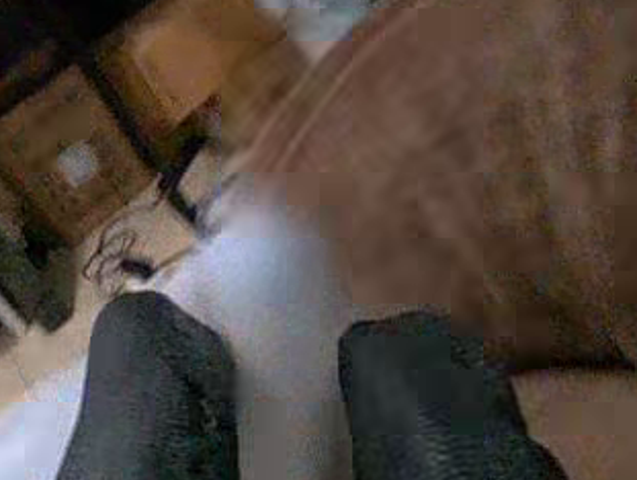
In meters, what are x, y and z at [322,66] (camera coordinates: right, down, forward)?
(0.001, -0.145, 0.705)

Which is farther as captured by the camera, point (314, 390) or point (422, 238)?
point (422, 238)

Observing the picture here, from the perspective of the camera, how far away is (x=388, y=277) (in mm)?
684

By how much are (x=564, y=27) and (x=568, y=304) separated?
212mm

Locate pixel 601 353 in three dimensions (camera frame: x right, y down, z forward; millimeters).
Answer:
(223, 92, 687)

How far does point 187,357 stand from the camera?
0.250ft

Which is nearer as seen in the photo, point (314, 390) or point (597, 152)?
point (314, 390)

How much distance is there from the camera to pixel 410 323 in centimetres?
8.6

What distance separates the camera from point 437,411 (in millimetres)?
71

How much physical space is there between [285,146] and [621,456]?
0.346m

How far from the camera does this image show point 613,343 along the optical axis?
67.6 cm

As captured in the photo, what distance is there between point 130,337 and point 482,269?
614 millimetres

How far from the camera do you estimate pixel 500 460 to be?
0.067m

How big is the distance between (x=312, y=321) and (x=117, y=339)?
0.099ft

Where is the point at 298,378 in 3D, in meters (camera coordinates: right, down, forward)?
(-0.003, 0.017, 0.098)

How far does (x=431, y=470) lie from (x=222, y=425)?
17 millimetres

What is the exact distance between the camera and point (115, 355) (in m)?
0.077

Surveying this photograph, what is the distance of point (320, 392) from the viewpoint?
99 millimetres

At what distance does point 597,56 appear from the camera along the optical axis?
57.8cm

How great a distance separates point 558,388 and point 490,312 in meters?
0.084
